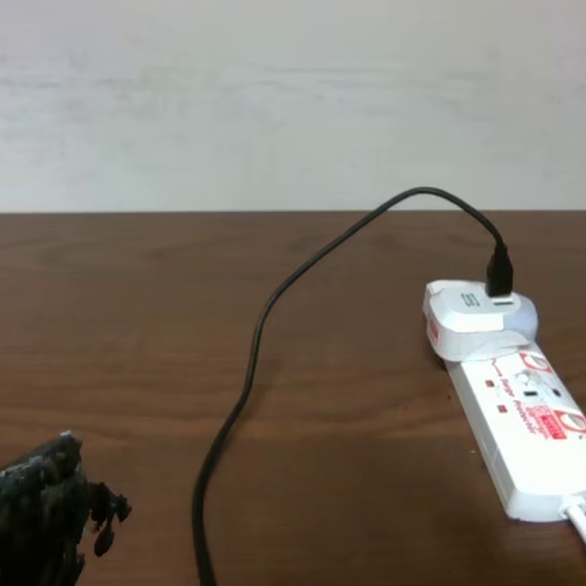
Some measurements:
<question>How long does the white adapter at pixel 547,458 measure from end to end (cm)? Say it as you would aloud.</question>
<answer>fifteen centimetres</answer>
